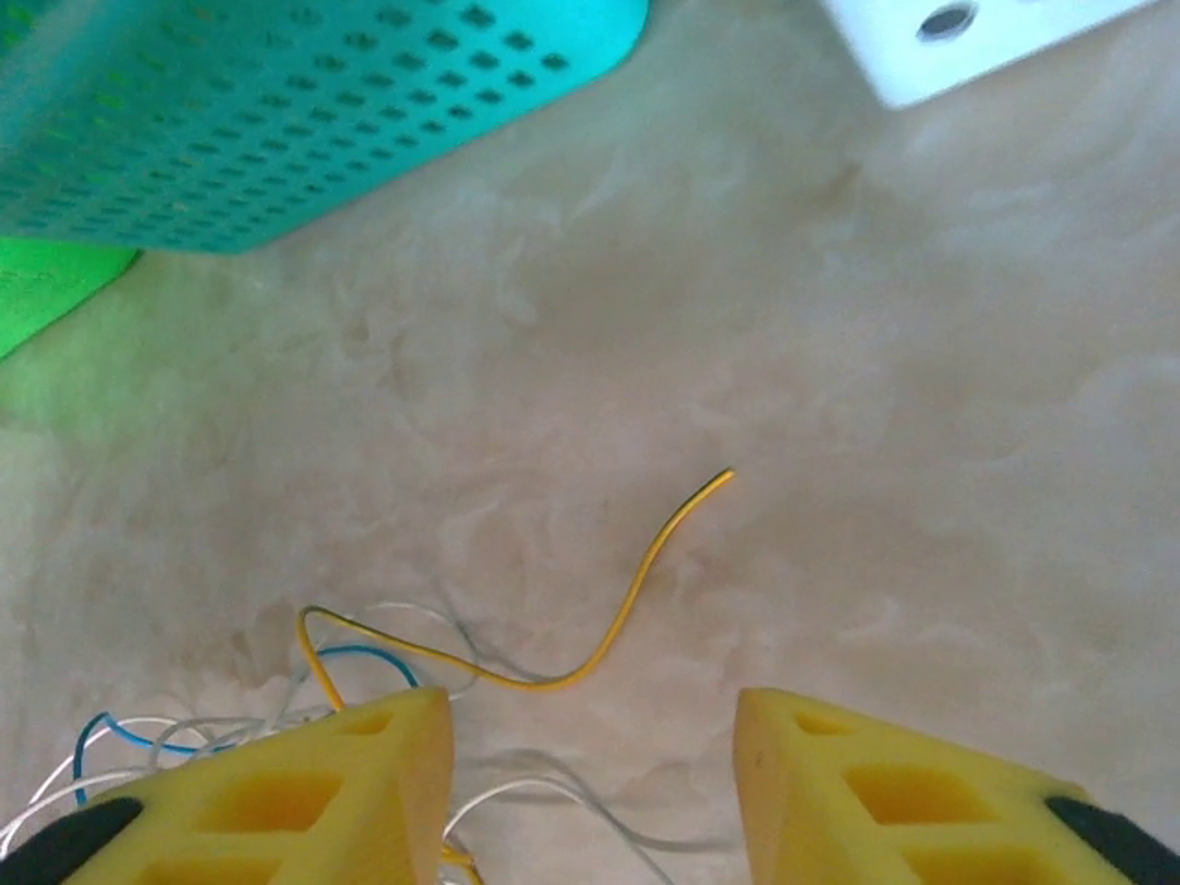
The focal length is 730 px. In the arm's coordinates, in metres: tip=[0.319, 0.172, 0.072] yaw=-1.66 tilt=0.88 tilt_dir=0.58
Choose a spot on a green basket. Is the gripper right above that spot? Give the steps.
Green basket: at (47, 277)
Where the gripper would land: (780, 679)
Offset right in the image ~ -0.319 m
Offset up in the image ~ 0.157 m
Image right, in the arm's axes = (cos(yaw), sin(yaw)) = (cos(-1.66), sin(-1.66)) = (-0.089, -0.996)
Image up, in the arm's axes = (-sin(yaw), cos(yaw)) = (0.996, -0.089)
Move = offset right * image right + offset up * image up = -0.319 * (-0.089, -0.996) + 0.157 * (0.996, -0.089) = (0.185, 0.304) m
Goal = tip + move = (0.319, 0.172) + (0.185, 0.304) = (0.504, 0.476) m
Length of the move = sqrt(0.185**2 + 0.304**2) = 0.356 m
Lined up (within 0.02 m)? 0.356 >= 0.02, so no
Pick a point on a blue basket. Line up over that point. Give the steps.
Blue basket: at (170, 124)
Where the gripper would land: (780, 679)
Offset right in the image ~ -0.112 m
Offset up in the image ~ 0.126 m
Image right, in the arm's axes = (cos(yaw), sin(yaw)) = (cos(-1.66), sin(-1.66)) = (-0.089, -0.996)
Image up, in the arm's axes = (-sin(yaw), cos(yaw)) = (0.996, -0.089)
Move = offset right * image right + offset up * image up = -0.112 * (-0.089, -0.996) + 0.126 * (0.996, -0.089) = (0.135, 0.100) m
Goal = tip + move = (0.319, 0.172) + (0.135, 0.100) = (0.454, 0.272) m
Length of the move = sqrt(0.135**2 + 0.100**2) = 0.168 m
Already lined up (within 0.02 m)? 0.168 >= 0.02, so no
